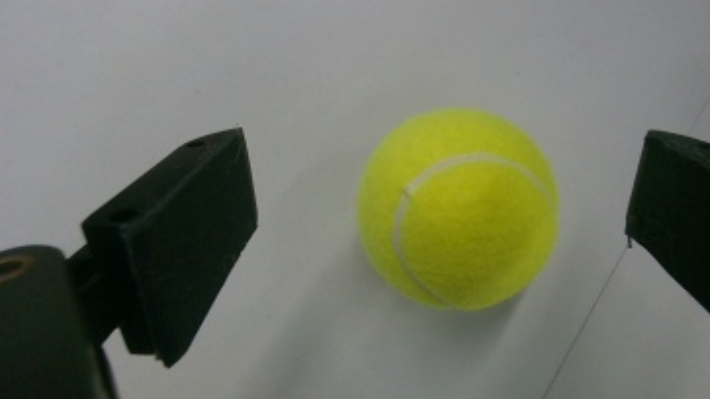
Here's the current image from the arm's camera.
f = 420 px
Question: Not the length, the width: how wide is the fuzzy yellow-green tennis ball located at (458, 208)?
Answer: 60 millimeters.

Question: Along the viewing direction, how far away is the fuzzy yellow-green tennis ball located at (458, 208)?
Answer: 112 millimeters.

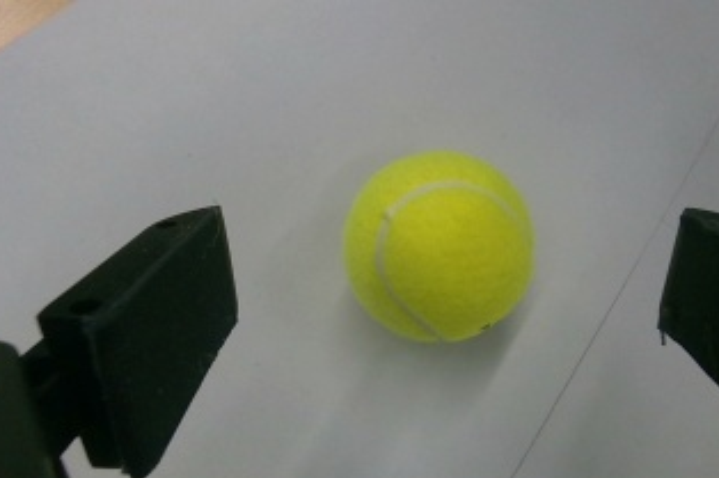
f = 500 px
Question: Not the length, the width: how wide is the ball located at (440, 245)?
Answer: 61 millimeters.

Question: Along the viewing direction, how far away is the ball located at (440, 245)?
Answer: 145 millimeters.

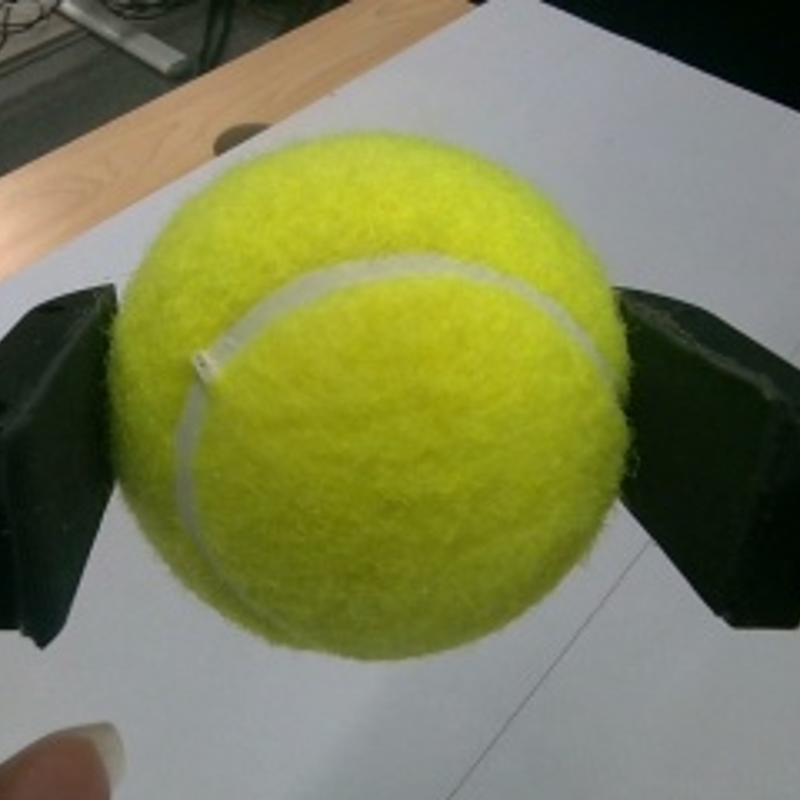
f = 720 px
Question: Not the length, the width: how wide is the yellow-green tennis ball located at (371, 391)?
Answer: 67 millimeters.

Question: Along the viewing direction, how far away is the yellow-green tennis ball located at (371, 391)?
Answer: 79 millimeters.

